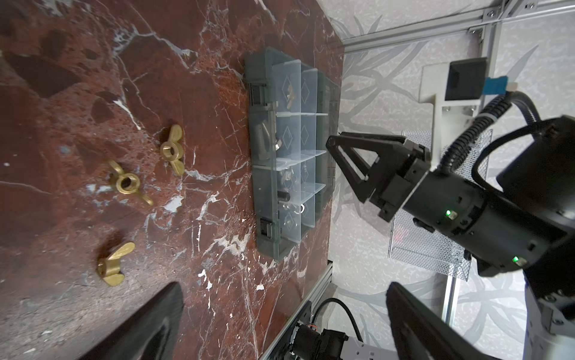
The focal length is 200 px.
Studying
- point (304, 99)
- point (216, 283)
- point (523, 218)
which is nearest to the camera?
point (523, 218)

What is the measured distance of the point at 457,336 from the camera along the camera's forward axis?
65 millimetres

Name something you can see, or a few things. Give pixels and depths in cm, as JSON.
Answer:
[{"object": "tabletop", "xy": [62, 46], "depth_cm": 13.9}]

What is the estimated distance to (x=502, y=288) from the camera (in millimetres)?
548

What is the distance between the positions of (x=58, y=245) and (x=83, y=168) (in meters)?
0.055

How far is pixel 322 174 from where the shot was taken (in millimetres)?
468

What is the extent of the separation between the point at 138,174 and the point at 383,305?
2.709 feet

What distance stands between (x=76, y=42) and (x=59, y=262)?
151mm

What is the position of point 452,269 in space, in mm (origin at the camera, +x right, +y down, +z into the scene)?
(438, 221, 526)

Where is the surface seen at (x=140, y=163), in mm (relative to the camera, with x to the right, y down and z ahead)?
(-135, -14, 188)

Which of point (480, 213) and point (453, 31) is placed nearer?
point (480, 213)

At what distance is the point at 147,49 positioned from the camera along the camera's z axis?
18.2cm

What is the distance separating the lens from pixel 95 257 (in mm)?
166

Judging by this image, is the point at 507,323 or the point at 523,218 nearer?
the point at 523,218

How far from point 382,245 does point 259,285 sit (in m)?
0.495

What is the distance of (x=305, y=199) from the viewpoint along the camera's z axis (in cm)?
37.9

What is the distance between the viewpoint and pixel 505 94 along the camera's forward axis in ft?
0.557

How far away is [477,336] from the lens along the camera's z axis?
1.924ft
